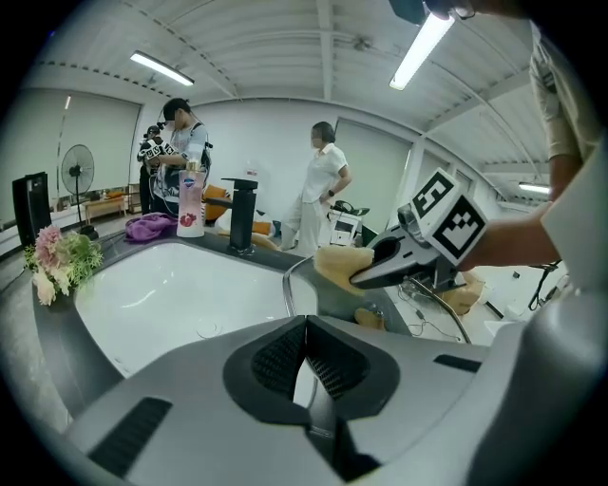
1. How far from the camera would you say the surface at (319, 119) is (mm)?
The camera is 2275 mm from the surface at (319, 119).
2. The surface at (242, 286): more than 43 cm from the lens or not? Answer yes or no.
no
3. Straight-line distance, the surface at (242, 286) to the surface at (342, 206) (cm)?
About 226.0 cm.
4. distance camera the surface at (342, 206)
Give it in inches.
About 89.5 in.
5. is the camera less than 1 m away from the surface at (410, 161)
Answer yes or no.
no
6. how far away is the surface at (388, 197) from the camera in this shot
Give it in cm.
It's about 264.0 cm away.
